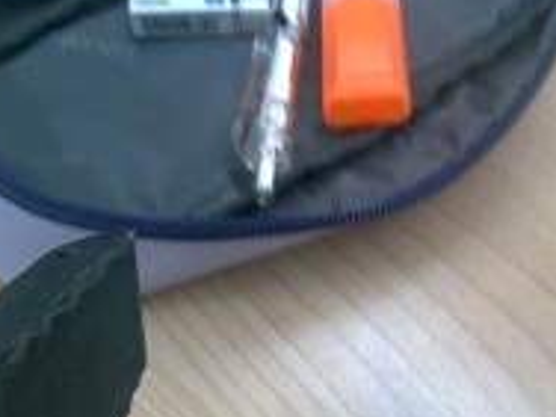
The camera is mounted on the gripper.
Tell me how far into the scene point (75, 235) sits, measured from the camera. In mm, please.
143 millimetres
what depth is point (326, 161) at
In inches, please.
6.9 inches
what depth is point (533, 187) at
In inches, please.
7.1 inches
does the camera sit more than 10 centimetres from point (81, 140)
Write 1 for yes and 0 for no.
1
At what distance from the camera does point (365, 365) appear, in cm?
15.6 centimetres
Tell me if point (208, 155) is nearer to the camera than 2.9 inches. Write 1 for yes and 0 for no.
0
